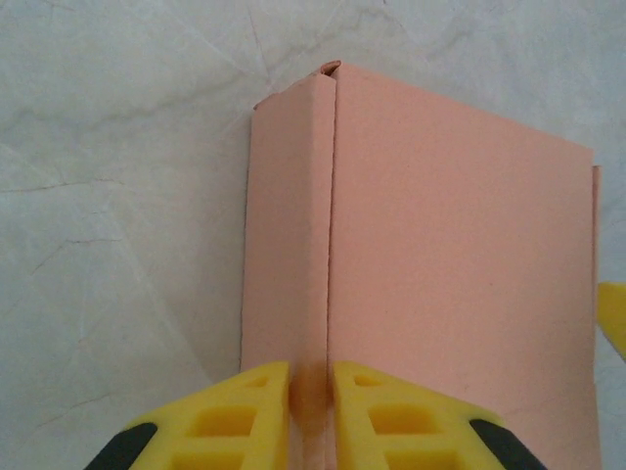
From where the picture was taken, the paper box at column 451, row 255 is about 117 millimeters away.
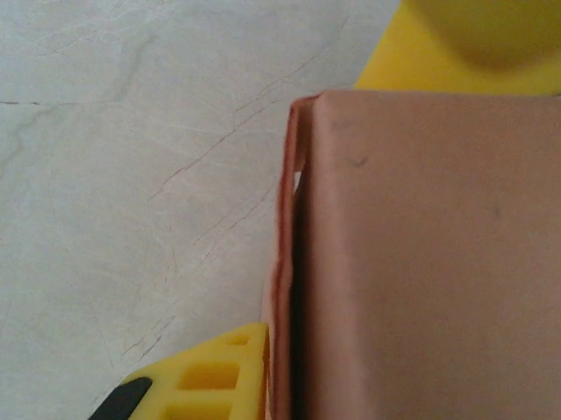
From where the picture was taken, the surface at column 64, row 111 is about 142 millimeters away.
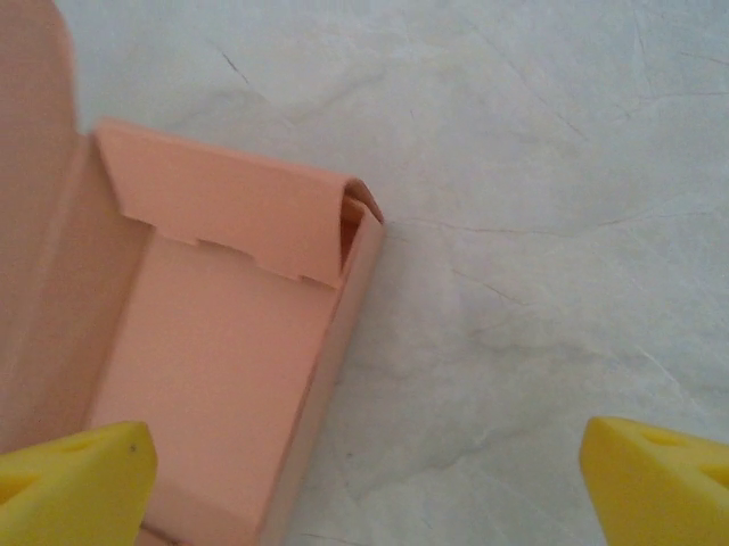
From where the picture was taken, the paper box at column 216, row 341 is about 180 millimeters away.
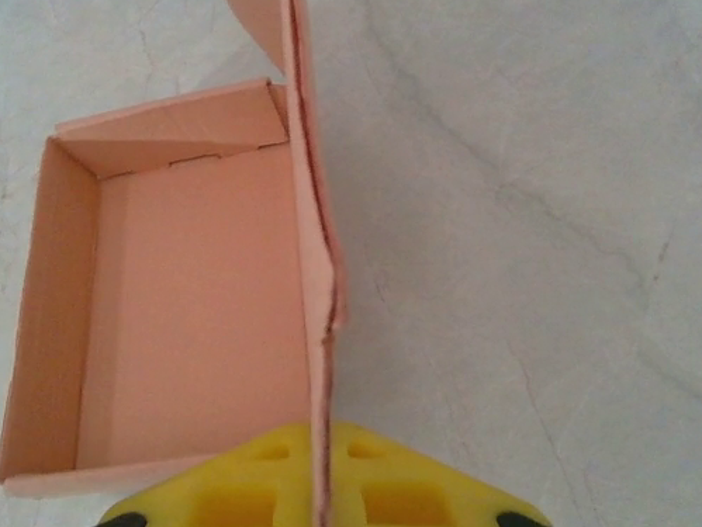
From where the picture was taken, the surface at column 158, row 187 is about 257 millimeters away.
